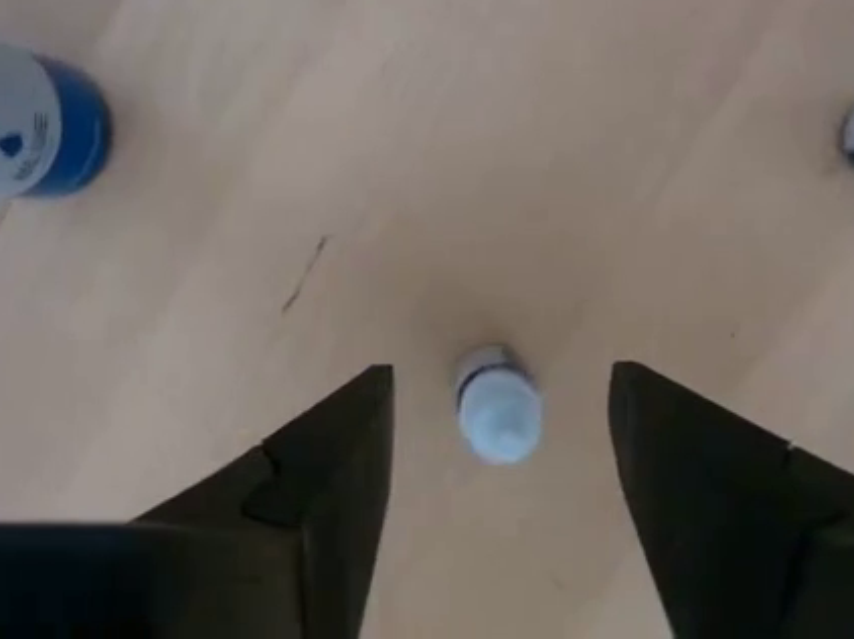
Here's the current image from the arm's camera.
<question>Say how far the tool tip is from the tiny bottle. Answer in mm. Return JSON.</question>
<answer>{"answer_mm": 27}</answer>
